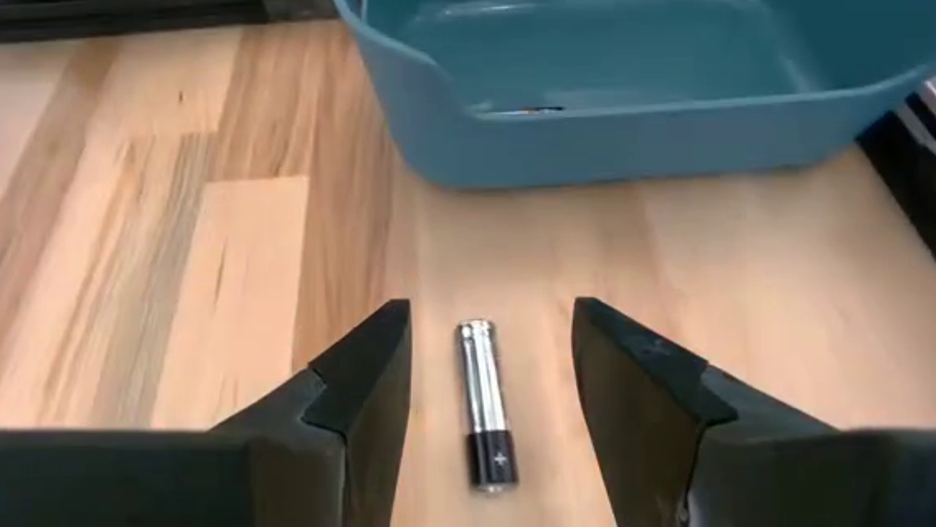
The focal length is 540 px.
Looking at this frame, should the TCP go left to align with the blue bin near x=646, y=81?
nope
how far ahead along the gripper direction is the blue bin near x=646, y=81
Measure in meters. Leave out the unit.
0.153
